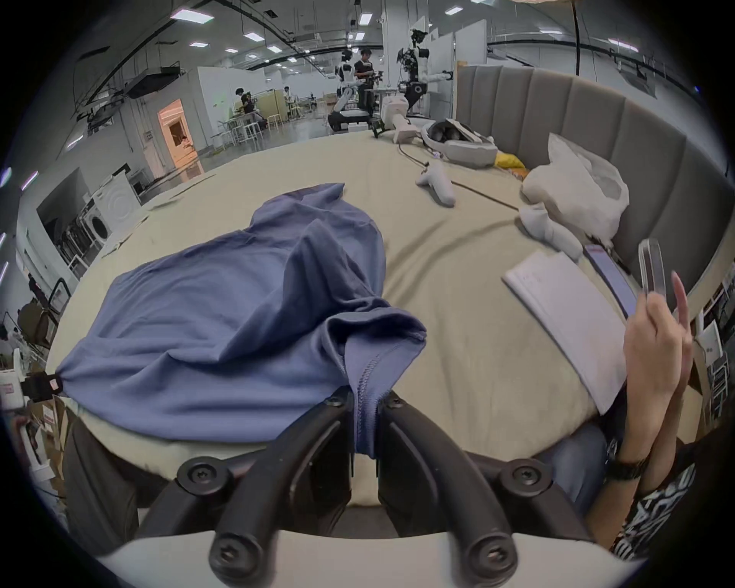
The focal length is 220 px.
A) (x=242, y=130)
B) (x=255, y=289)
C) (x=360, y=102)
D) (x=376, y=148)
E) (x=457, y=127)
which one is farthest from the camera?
(x=242, y=130)

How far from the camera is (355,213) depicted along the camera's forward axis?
315 millimetres

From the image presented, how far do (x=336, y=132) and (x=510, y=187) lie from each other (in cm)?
382.6

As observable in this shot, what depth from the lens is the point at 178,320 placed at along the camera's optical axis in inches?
7.54

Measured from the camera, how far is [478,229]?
0.299 metres

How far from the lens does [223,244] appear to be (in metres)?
0.295

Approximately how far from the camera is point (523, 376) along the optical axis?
0.163 meters

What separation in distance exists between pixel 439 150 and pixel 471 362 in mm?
575

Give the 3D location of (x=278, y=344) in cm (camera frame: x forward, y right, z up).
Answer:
(17.5, -7.7, -4.3)

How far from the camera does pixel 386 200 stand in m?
0.360

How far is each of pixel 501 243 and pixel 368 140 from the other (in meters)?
0.674

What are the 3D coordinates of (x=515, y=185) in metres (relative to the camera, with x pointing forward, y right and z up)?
(0.413, 0.367, 0.270)

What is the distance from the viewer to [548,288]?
22.3 centimetres

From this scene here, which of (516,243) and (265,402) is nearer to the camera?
(265,402)

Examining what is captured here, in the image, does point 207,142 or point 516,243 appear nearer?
point 516,243

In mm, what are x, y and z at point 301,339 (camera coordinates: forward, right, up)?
(175, -56, -38)

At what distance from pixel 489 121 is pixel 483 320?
0.833 metres

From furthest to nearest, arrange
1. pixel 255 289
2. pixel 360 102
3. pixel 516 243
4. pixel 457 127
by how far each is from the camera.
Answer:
1. pixel 360 102
2. pixel 457 127
3. pixel 516 243
4. pixel 255 289

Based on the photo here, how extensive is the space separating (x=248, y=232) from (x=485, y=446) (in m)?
0.398

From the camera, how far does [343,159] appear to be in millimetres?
532

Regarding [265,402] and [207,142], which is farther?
[207,142]

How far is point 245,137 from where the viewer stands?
159.42 inches

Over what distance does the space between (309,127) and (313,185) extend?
5224 mm
